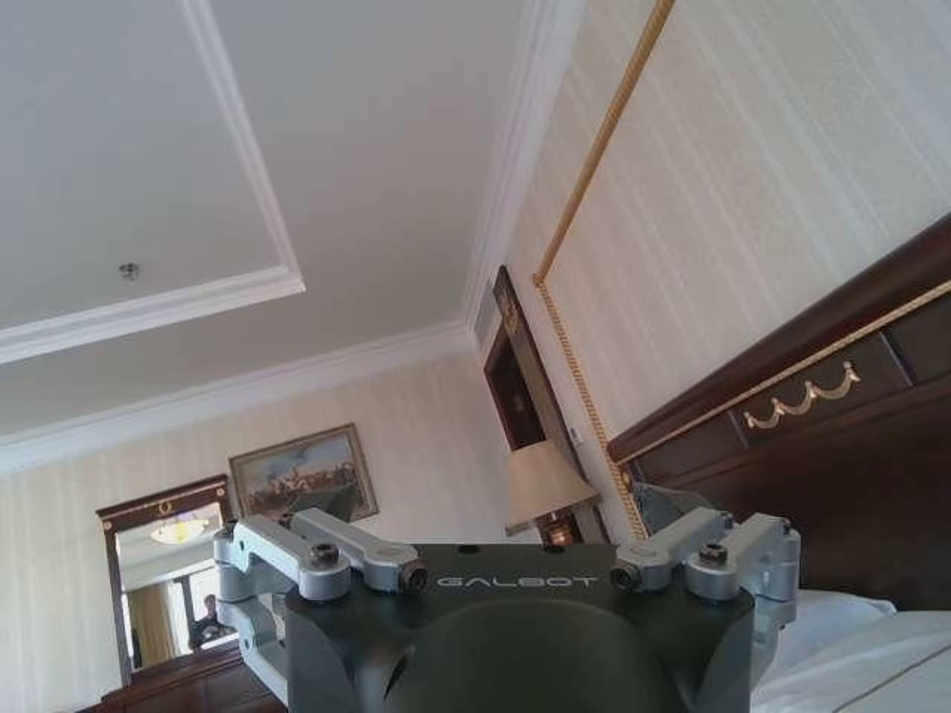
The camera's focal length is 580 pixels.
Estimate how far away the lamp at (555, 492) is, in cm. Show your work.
Real span ~ 36.1 cm
Endpoints: (511, 491), (597, 493)
Span in the image = sqrt((597 - 511)**2 + (493 - 491)**2) = 86 px
Depth = focal length * real span / span in the image = 580 * 36.1 / 86 = 243.5 cm
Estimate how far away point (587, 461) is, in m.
2.60
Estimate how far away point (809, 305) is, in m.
1.16
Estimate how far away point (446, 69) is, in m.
2.03
